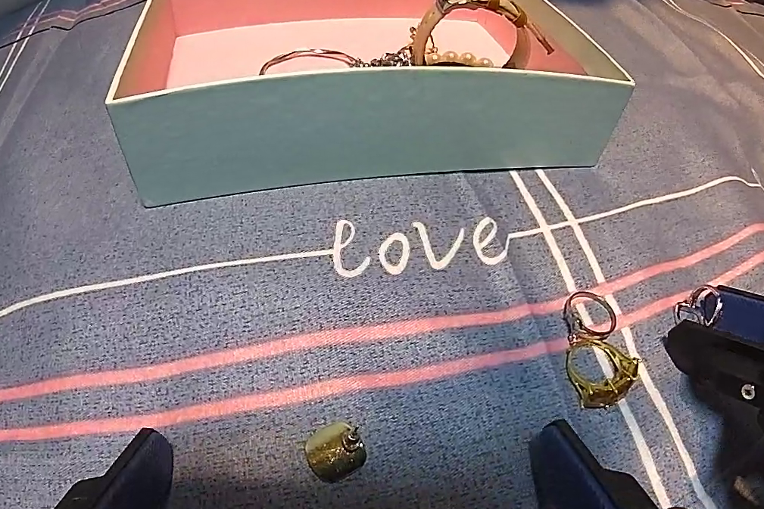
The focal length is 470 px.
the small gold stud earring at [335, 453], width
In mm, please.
16 millimetres.

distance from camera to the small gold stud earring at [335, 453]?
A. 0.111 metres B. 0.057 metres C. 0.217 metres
A

